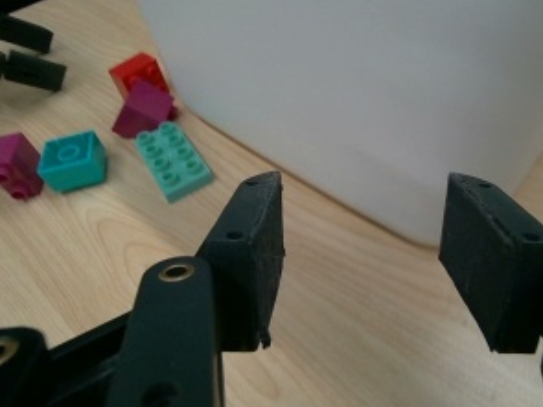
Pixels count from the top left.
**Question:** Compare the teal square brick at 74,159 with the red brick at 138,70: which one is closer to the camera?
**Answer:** the teal square brick

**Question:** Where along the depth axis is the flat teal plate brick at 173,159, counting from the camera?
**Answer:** about 263 mm

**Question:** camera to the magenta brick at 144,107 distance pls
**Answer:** about 280 mm

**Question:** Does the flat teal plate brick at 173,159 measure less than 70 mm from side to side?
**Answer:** yep

